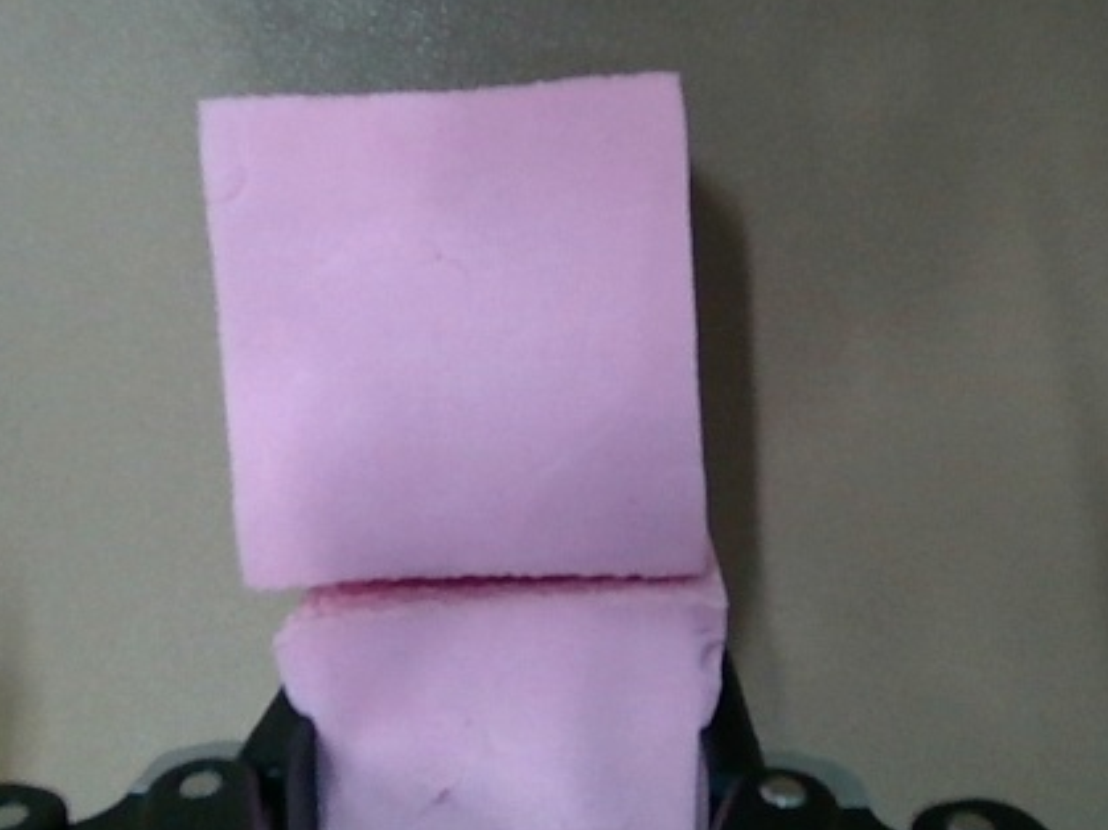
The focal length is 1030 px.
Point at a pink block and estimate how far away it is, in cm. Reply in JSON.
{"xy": [453, 273], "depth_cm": 12.5}
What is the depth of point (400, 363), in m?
0.13
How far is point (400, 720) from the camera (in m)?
0.13
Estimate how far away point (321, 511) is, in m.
0.13
